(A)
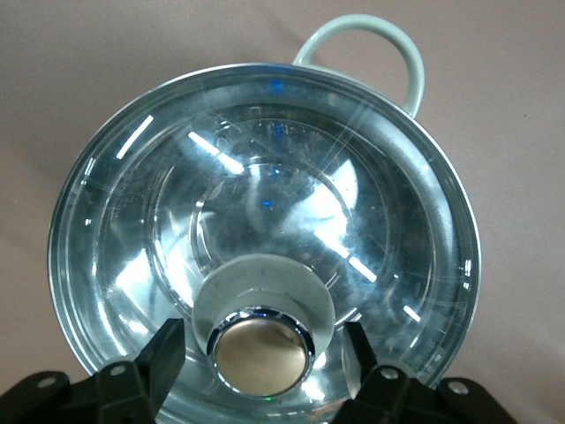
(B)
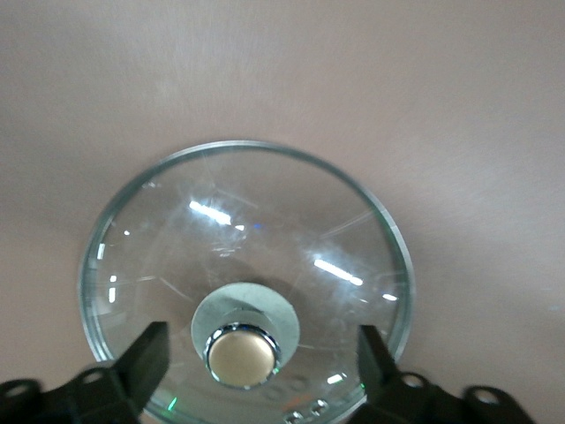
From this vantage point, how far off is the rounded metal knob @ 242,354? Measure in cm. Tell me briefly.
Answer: It's roughly 18.9 centimetres from the lens.
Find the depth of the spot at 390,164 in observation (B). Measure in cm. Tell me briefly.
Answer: I'd say 23.5 centimetres.
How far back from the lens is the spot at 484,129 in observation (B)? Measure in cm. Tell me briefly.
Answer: Close to 23.2 centimetres.
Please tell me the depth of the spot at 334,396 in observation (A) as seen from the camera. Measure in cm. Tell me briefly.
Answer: Around 22.2 centimetres.
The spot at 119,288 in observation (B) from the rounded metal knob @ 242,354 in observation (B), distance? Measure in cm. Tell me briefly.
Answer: Close to 11.6 centimetres.
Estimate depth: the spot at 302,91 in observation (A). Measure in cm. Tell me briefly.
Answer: Maybe 17.1 centimetres.
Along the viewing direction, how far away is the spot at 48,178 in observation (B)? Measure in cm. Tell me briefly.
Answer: Somewhere near 22.9 centimetres.
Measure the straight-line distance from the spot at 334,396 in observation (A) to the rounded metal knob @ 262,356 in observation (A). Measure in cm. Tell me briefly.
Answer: Looks like 12.0 centimetres.
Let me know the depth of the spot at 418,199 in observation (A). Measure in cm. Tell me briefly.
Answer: I'd say 19.4 centimetres.
